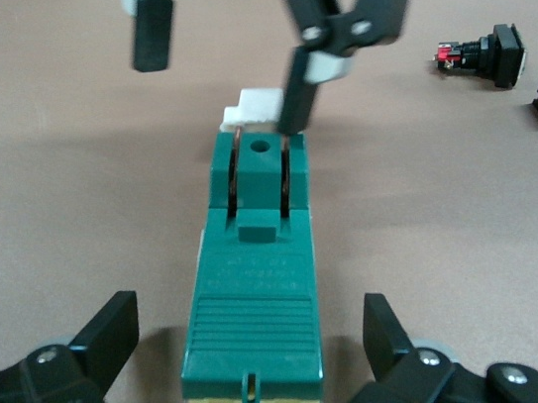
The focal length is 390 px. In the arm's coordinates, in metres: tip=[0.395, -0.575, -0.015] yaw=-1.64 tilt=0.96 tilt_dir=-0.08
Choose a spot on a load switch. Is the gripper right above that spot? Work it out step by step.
Load switch: pixel (257, 274)
Where the gripper would land: (250, 314)
Error right in the image ≈ 0.004 m
Error up in the image ≈ -0.003 m
Image right, in the arm's axes = (cos(yaw), sin(yaw)) = (cos(-1.64), sin(-1.64)) = (-0.069, -0.998)
Image up, in the arm's axes = (-sin(yaw), cos(yaw)) = (0.998, -0.069)
Move = error right × image right + error up × image up = 0.004 × (-0.069, -0.998) + (-0.003) × (0.998, -0.069) = (-0.003, -0.004) m
Goal = tip + move = (0.395, -0.575) + (-0.003, -0.004) = (0.392, -0.579) m
Distance to move = √((-0.003)² + (-0.004)²) = 0.005 m
Lined up (within 0.02 m)? 0.005 < 0.02, so yes
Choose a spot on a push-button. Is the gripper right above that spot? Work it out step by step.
Push-button: pixel (484, 54)
Where the gripper would land: (250, 314)
Error right in the image ≈ 0.183 m
Error up in the image ≈ 0.207 m
Image right, in the arm's axes = (cos(yaw), sin(yaw)) = (cos(-1.64), sin(-1.64)) = (-0.069, -0.998)
Image up, in the arm's axes = (-sin(yaw), cos(yaw)) = (0.998, -0.069)
Move = error right × image right + error up × image up = 0.183 × (-0.069, -0.998) + 0.207 × (0.998, -0.069) = (0.194, -0.197) m
Goal = tip + move = (0.395, -0.575) + (0.194, -0.197) = (0.589, -0.772) m
Distance to move = √(0.194² + (-0.197)²) = 0.276 m
Lined up (within 0.02 m)? 0.276 ≥ 0.02, so no
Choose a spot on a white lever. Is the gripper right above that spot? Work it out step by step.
White lever: pixel (254, 107)
Where the gripper would land: (250, 314)
Error right in the image ≈ 0.002 m
Error up in the image ≈ 0.084 m
Image right, in the arm's axes = (cos(yaw), sin(yaw)) = (cos(-1.64), sin(-1.64)) = (-0.069, -0.998)
Image up, in the arm's axes = (-sin(yaw), cos(yaw)) = (0.998, -0.069)
Move = error right × image right + error up × image up = 0.002 × (-0.069, -0.998) + 0.084 × (0.998, -0.069) = (0.084, -0.008) m
Goal = tip + move = (0.395, -0.575) + (0.084, -0.008) = (0.479, -0.583) m
Distance to move = √(0.084² + (-0.008)²) = 0.084 m
Lined up (within 0.02 m)? 0.084 ≥ 0.02, so no
